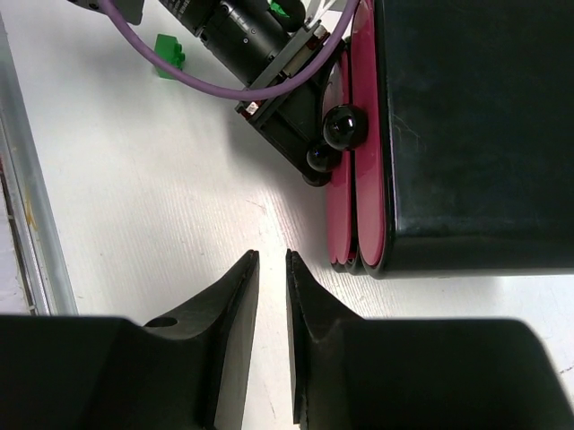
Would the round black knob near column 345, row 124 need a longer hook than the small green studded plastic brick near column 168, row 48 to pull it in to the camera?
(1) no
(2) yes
(1)
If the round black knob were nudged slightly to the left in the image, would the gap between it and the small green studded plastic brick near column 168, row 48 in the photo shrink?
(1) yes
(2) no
(1)
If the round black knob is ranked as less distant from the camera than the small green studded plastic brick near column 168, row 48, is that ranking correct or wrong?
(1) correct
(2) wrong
(1)
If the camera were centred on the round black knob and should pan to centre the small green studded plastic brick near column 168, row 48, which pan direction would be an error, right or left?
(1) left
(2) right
(2)
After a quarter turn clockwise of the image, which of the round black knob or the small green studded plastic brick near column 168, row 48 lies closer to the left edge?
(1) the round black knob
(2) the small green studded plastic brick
(1)
